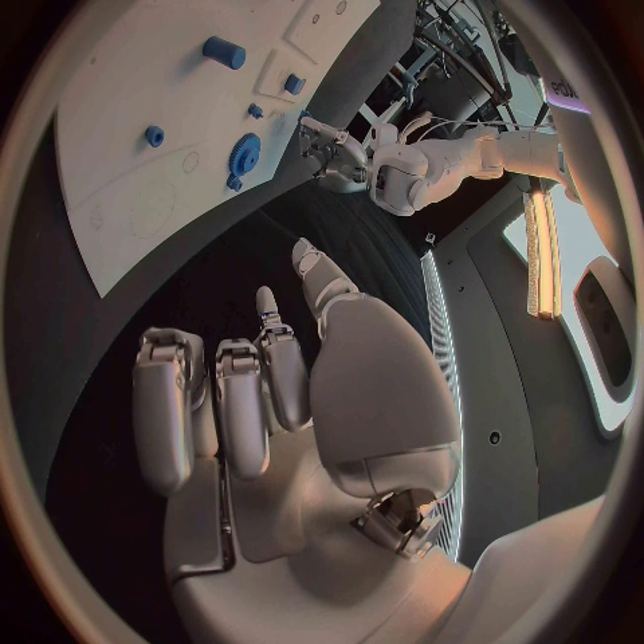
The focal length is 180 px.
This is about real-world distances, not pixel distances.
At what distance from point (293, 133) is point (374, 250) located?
53.40 inches

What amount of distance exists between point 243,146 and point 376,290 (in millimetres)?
1187

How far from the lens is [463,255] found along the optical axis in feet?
6.262

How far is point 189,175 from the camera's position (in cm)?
16.0

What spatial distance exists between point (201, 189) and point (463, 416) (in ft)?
5.818

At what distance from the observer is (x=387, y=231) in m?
2.053

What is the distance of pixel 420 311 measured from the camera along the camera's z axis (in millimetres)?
1859

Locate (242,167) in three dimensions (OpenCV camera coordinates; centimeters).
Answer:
(-11.4, -19.0, 22.4)

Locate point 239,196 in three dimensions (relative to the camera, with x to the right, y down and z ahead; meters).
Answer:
(-0.162, -0.210, 0.324)

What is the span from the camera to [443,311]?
1.811 m

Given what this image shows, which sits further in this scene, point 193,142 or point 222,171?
point 222,171

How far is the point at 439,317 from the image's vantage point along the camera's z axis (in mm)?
1832

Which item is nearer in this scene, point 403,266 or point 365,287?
point 365,287

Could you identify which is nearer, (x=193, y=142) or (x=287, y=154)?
(x=193, y=142)

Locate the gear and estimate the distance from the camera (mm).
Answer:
[246, 153], 211 mm

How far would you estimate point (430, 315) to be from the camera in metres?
1.971

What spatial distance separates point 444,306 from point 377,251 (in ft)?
3.502

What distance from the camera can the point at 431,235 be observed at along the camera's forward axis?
2401mm
